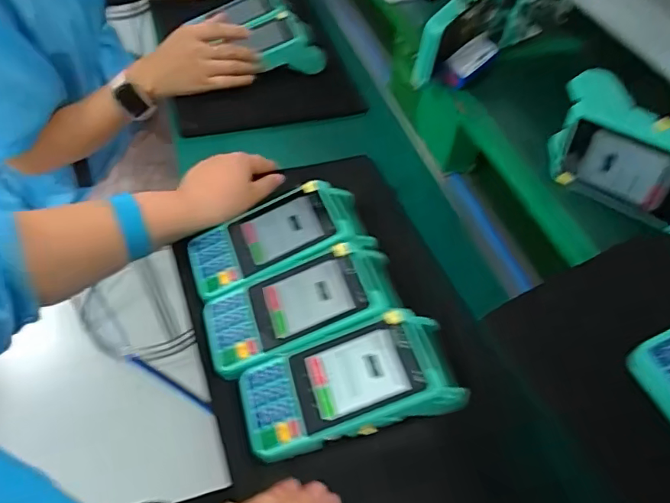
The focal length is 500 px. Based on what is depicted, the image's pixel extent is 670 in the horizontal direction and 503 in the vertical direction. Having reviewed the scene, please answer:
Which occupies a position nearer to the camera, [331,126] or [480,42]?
[480,42]

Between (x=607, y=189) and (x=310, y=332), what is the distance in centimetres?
28.0

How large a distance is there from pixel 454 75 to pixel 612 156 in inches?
7.40

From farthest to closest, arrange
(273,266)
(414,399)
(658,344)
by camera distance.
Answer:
(273,266) > (414,399) > (658,344)

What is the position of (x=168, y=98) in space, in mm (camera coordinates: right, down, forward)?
(-216, -197, 642)

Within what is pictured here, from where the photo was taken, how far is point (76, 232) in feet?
1.361

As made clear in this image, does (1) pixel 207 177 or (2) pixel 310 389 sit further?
(1) pixel 207 177

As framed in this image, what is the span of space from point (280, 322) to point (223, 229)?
12.0 centimetres

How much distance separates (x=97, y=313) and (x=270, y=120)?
875 millimetres

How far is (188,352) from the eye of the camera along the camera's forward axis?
4.045 feet

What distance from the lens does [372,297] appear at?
409 mm

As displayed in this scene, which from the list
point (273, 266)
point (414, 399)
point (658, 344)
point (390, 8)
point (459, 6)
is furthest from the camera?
point (390, 8)

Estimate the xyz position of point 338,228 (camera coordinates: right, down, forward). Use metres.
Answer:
(0.003, -0.020, 0.452)

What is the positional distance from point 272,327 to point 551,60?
46.9 centimetres

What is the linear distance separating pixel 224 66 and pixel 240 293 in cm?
32.8

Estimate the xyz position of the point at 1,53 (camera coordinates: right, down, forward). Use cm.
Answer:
(-34.8, -20.7, 51.7)

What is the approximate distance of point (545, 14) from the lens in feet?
1.965

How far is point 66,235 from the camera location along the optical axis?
16.24 inches

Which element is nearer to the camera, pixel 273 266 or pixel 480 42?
pixel 273 266

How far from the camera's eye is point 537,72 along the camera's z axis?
605 mm

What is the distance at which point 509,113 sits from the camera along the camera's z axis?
0.617 m

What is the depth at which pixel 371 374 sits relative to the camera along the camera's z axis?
0.380m

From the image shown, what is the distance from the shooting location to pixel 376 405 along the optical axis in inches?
14.39
